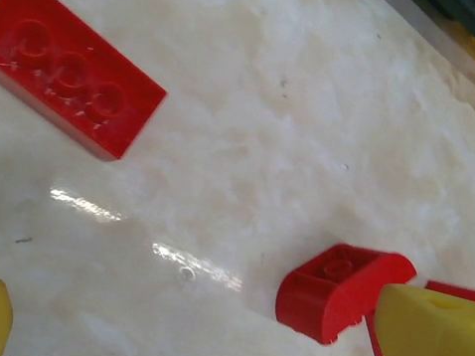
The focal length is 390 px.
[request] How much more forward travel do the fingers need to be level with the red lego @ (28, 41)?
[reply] To be level with the red lego @ (28, 41), the gripper must still advance 6.5 cm.
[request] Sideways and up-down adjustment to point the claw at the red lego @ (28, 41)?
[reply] Aligning the claw with the red lego @ (28, 41) in the end effector's frame takes 5.5 cm to the left and 5.0 cm up.
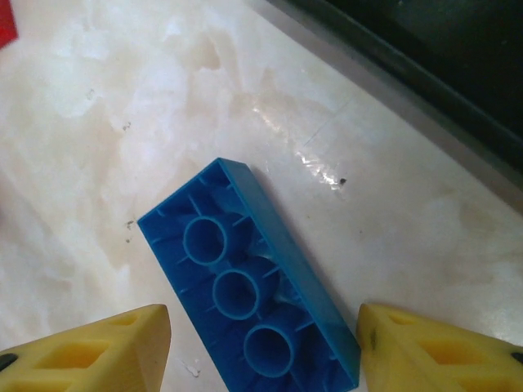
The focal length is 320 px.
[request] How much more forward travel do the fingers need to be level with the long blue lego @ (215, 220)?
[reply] To be level with the long blue lego, the gripper must still advance 0.8 cm.
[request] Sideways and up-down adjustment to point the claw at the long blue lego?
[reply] Aligning the claw with the long blue lego in the end effector's frame takes 1.3 cm to the left and 2.9 cm up.
